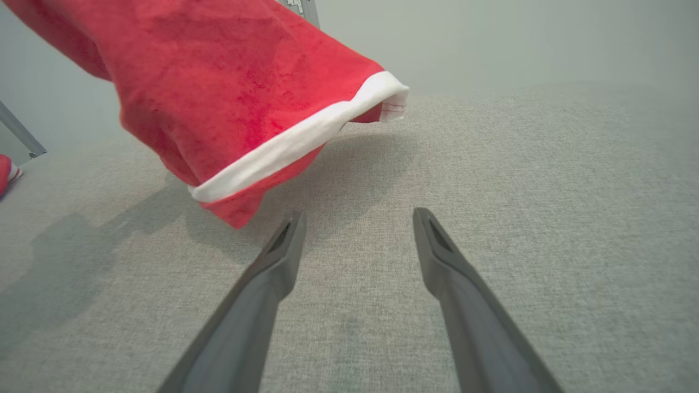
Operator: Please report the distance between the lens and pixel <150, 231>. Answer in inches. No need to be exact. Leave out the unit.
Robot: 9
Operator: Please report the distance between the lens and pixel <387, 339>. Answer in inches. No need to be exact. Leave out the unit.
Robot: 5
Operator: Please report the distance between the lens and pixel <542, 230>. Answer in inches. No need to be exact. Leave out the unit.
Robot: 6
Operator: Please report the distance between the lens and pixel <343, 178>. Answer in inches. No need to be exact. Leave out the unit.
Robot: 9
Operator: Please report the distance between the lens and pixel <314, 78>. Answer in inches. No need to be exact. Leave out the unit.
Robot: 7
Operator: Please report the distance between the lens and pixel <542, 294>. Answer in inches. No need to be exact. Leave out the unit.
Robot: 5
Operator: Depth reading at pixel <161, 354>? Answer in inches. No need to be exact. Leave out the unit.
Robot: 6
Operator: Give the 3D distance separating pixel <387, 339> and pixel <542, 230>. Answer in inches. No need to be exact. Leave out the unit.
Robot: 5
